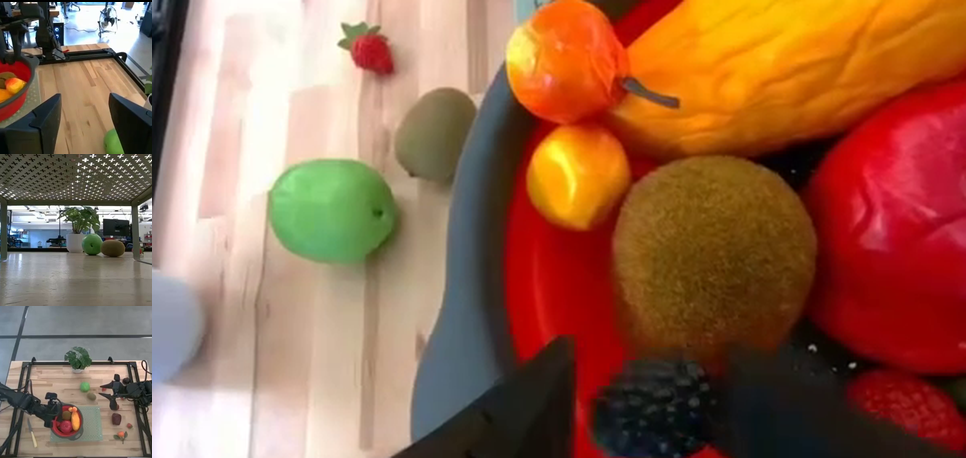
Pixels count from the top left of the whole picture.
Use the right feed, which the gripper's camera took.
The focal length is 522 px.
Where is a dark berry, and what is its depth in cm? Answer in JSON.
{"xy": [653, 407], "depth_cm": 10.0}
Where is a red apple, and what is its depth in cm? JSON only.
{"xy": [959, 217], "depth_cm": 11.6}
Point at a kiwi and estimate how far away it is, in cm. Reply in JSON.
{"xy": [712, 263], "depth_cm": 12.4}
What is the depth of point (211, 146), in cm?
47.4
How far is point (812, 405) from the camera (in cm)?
7.5
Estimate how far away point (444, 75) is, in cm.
43.5
